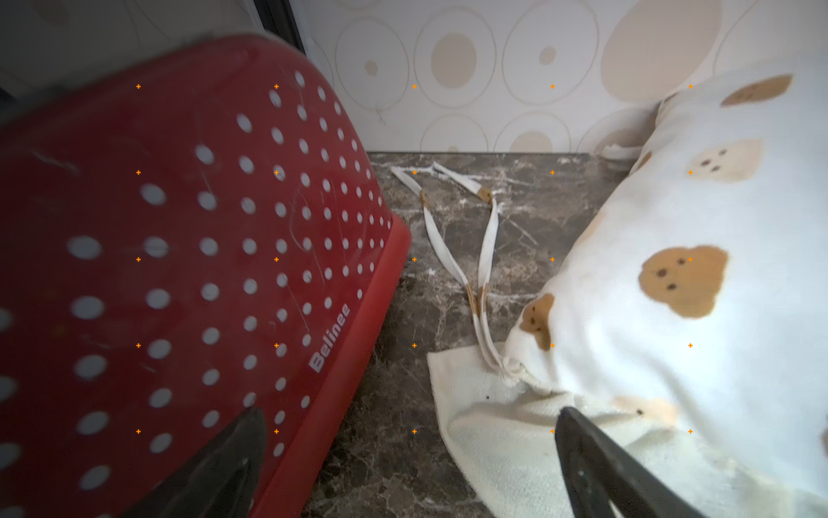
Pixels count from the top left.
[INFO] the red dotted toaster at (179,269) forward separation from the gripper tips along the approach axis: 31mm.
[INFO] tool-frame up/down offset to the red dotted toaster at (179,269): 37mm up.
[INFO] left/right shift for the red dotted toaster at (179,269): 85mm to the left.
